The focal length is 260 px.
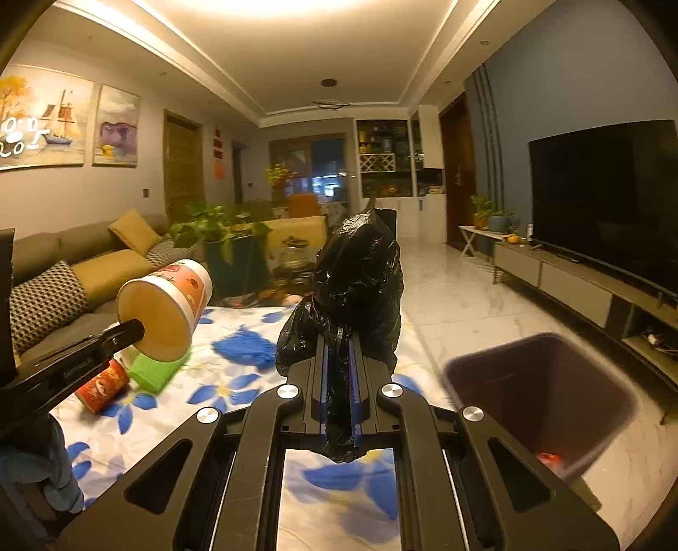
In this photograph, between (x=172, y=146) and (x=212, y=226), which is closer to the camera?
(x=212, y=226)

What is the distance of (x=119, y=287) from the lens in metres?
1.218

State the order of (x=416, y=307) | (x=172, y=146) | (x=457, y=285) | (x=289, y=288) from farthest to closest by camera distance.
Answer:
1. (x=172, y=146)
2. (x=457, y=285)
3. (x=416, y=307)
4. (x=289, y=288)

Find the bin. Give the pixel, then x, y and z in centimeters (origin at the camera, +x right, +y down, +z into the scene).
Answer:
(547, 394), at (35.2, 19.7, 30.5)

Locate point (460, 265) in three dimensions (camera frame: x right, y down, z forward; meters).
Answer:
(1.380, -0.144, 2.744)

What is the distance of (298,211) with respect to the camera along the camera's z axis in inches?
121.12

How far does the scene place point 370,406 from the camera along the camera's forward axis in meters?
0.076

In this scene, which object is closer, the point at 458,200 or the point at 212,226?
the point at 212,226

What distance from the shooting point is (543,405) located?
308 mm

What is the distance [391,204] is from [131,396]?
489.7 cm

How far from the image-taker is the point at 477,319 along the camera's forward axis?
59.79 inches

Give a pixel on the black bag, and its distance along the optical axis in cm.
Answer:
(360, 271), 12.4 cm

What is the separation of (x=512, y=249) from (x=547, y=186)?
0.585m

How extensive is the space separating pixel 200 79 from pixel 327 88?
2.025m

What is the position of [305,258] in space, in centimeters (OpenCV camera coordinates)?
(-13.9, -8.2, 110.0)

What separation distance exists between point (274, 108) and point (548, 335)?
16.583 ft

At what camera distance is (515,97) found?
1.598 meters

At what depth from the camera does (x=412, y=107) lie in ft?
12.402

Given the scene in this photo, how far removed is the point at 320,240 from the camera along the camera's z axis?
6.962 feet
